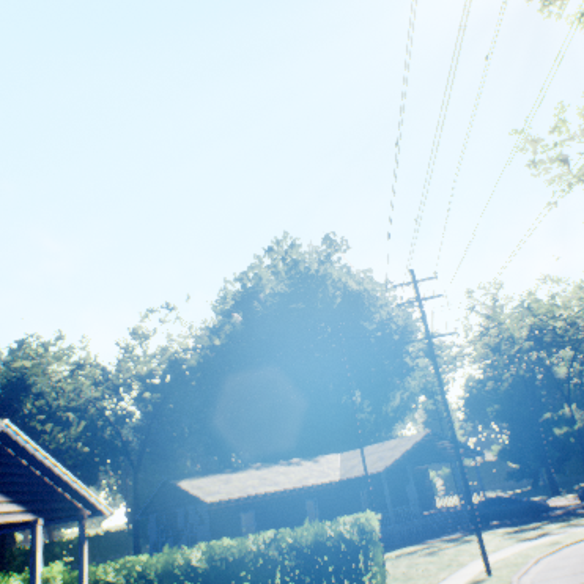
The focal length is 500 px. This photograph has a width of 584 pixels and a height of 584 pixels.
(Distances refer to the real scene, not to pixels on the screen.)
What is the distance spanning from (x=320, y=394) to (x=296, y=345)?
5607 millimetres

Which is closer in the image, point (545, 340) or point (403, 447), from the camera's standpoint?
point (403, 447)

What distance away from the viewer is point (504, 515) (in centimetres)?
2995

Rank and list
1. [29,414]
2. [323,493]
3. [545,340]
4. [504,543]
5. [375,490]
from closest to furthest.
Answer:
1. [504,543]
2. [323,493]
3. [375,490]
4. [545,340]
5. [29,414]

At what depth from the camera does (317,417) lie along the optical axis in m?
49.8

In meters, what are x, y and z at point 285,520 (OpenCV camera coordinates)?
(-0.28, 15.11, 32.47)

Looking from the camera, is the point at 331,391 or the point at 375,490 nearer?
the point at 375,490

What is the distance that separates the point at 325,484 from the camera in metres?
35.2

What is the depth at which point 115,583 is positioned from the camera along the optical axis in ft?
61.4

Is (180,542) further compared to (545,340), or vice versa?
(545,340)

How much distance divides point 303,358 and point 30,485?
39629 millimetres

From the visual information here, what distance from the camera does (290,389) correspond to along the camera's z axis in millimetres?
50584

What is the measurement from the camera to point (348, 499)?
35.8 m

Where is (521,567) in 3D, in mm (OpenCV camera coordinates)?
(8269, 9930, 17095)

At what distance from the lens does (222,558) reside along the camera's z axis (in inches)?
737

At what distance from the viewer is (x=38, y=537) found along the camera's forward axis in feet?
44.7

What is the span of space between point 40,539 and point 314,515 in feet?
89.3

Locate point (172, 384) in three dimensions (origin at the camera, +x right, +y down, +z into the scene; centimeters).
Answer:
(-1149, 939, 4997)

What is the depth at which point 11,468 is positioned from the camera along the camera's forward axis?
43.2 ft

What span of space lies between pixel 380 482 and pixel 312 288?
23122 millimetres

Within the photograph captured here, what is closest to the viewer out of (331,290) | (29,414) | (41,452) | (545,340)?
(41,452)

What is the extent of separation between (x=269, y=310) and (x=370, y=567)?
38.1m

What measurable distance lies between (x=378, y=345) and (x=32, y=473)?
53308 millimetres
